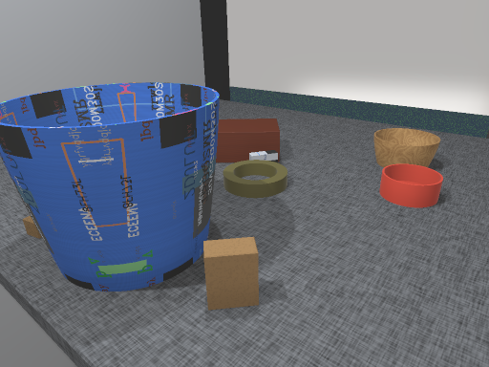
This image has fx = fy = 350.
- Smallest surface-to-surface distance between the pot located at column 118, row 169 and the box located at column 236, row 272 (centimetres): 3.6
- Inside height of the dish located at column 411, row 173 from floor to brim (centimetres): 2.9
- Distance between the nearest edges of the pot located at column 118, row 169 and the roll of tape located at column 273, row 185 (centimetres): 8.6
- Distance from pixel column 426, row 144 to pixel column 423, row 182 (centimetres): 14.5
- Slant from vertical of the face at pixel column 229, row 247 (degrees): 90
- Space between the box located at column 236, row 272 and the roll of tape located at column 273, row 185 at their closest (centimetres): 21.1
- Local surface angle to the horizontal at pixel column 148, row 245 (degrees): 81
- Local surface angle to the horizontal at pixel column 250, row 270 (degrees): 90
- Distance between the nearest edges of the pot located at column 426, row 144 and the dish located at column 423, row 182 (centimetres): 4.4
